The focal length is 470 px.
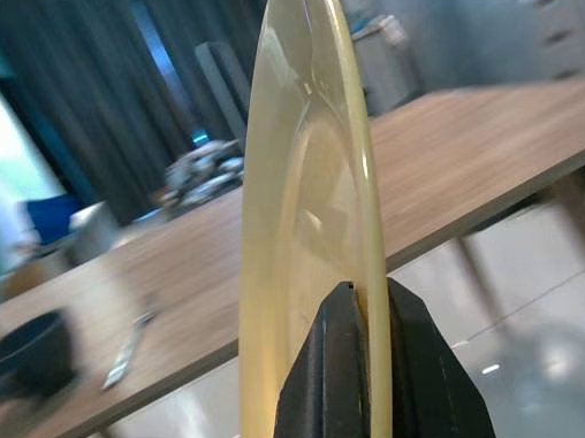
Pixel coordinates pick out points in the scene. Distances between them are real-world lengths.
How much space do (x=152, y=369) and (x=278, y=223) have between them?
290 millimetres

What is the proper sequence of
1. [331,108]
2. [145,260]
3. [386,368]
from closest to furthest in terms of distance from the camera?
[386,368] < [331,108] < [145,260]

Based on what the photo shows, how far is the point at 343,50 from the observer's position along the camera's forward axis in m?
0.080

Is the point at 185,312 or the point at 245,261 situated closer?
the point at 245,261

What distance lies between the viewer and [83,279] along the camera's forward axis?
871mm

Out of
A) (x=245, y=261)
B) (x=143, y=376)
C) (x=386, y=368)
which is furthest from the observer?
(x=143, y=376)

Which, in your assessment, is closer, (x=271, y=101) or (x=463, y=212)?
(x=271, y=101)

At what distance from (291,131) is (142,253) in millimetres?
733

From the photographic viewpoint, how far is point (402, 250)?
406mm

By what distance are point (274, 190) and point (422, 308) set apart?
111 millimetres

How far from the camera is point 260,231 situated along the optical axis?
0.199 m

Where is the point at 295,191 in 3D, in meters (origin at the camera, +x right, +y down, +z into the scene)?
(0.001, -0.010, 0.171)

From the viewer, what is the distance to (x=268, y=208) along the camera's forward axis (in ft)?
0.630

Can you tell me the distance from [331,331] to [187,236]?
0.764m

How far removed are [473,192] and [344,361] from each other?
40.5 centimetres

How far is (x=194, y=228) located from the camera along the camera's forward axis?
2.779 ft

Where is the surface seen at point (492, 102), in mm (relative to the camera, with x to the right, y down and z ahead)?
(294, -171, 675)

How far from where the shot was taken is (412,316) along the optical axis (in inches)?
3.17

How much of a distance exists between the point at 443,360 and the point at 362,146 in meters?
0.036

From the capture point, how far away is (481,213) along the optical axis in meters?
0.414

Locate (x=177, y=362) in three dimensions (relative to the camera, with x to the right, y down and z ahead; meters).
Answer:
(-0.099, 0.126, 0.407)

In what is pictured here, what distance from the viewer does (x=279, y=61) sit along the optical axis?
16.2 cm

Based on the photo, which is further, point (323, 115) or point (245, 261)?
point (245, 261)
